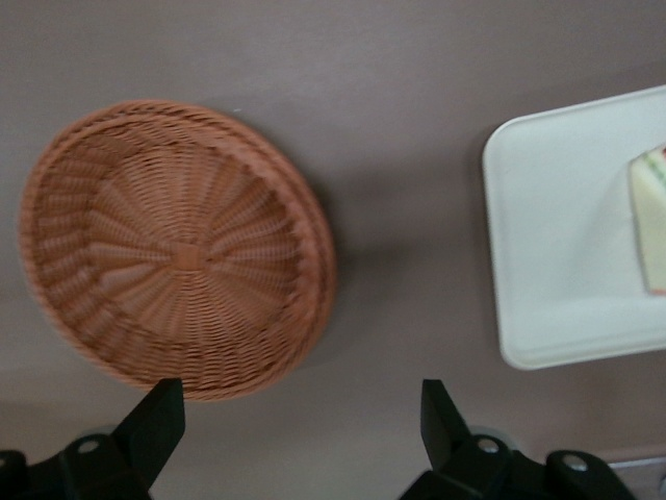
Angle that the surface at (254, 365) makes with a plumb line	33 deg
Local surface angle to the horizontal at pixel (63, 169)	61 deg
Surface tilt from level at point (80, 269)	55 deg
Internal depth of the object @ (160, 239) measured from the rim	46 millimetres
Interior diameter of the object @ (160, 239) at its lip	272 millimetres
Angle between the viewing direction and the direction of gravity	19 deg
